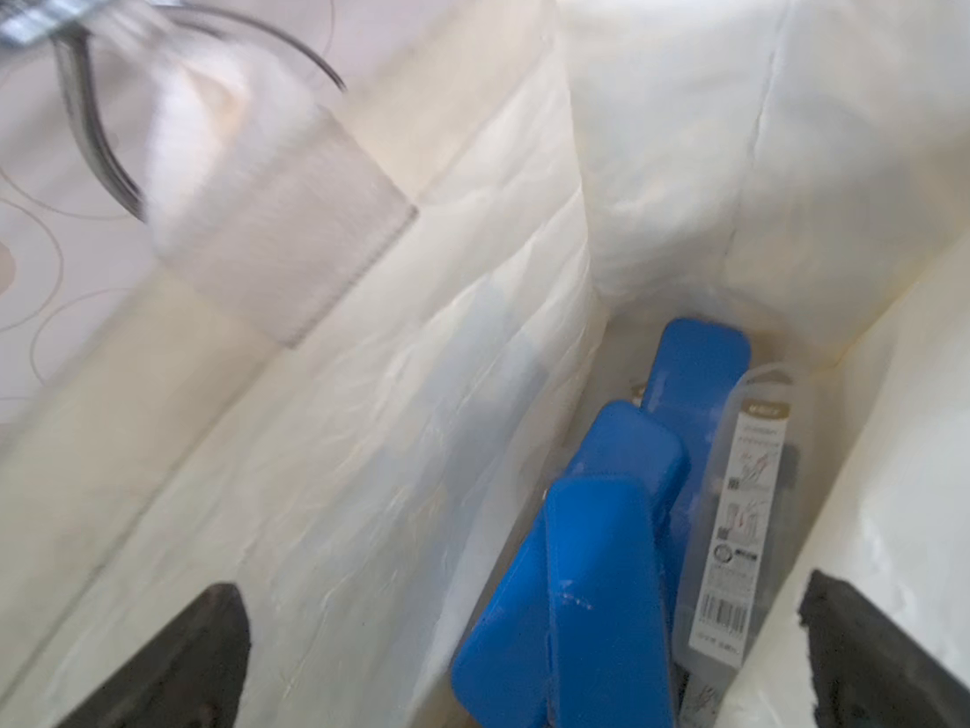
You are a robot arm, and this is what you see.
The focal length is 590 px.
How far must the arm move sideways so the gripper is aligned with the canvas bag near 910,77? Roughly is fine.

Right: 9 cm

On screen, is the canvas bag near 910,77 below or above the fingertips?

Above

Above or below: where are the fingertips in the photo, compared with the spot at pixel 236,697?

Above

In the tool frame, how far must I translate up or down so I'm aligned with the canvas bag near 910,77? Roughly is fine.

Up: 6 cm

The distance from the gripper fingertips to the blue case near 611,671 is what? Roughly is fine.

19 cm

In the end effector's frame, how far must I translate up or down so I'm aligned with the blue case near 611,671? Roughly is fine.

Down: 17 cm

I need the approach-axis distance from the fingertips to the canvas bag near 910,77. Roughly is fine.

9 cm

